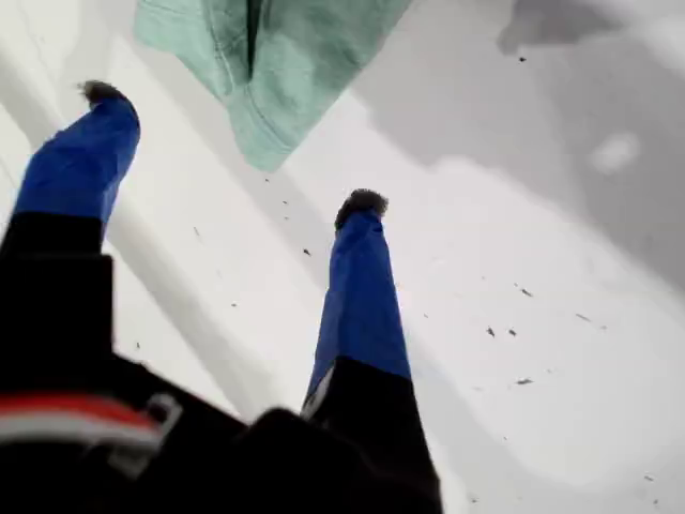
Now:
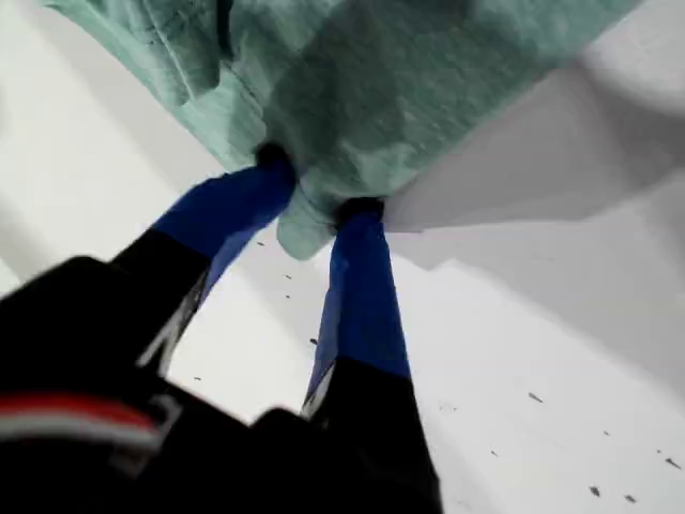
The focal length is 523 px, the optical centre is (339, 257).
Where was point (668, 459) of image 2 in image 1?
[580, 319]
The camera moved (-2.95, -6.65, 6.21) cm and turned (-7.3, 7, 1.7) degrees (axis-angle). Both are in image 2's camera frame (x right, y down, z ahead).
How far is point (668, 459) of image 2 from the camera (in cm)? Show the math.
Match in image 1: (580, 319)
Lens distortion: small
Corrected for the turn = (580, 319) rotated by (7.3, -7, -1.7) degrees = (506, 245)
Parallax in y = 245 − 459 = -214 px
Pixels from centre = 245 − 257 = -12 px
Depth = (focal length × move down − pixels from centre × move ahead) / parallax = (523 × (-6.65) − (-12) × 6.21) / (-214) = (-3477.95 − (-74.52)) / (-214) = -3403.43 / (-214) = 15.9 cm
